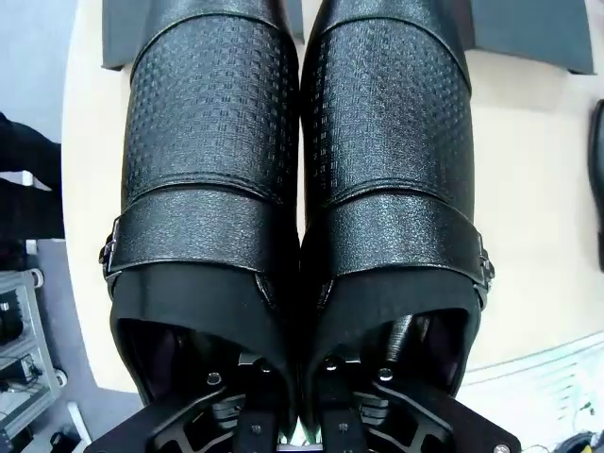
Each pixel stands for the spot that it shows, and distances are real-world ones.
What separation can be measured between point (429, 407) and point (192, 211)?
0.10m

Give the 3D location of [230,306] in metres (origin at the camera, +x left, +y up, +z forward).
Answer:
(0.021, -0.022, 0.097)

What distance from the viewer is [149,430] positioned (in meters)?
0.09

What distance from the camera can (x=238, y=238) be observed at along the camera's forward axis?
0.10 metres

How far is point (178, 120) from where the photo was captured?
11.2 cm

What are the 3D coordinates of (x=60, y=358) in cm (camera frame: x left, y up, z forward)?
(115.6, -60.8, 128.0)

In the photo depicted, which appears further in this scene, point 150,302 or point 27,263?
point 27,263

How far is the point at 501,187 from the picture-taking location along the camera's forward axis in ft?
1.21

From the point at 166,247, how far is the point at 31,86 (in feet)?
5.75

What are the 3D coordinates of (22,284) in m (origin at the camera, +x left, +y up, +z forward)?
(1.184, -0.224, 1.096)

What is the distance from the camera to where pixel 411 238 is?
4.17 inches

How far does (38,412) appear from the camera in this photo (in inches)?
39.17

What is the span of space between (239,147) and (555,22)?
0.44m

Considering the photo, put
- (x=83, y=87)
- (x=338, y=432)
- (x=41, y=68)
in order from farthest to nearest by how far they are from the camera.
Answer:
1. (x=41, y=68)
2. (x=83, y=87)
3. (x=338, y=432)

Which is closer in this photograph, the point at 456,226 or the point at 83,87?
the point at 456,226

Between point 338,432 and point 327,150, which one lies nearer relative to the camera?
point 338,432

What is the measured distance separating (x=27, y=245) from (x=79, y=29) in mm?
1322

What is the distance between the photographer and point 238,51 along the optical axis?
0.388 feet

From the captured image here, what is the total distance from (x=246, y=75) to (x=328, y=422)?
12.2 cm

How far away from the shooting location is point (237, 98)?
4.58 inches

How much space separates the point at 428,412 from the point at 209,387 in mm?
74

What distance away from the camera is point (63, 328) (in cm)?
127.3

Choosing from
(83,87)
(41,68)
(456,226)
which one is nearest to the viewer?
(456,226)
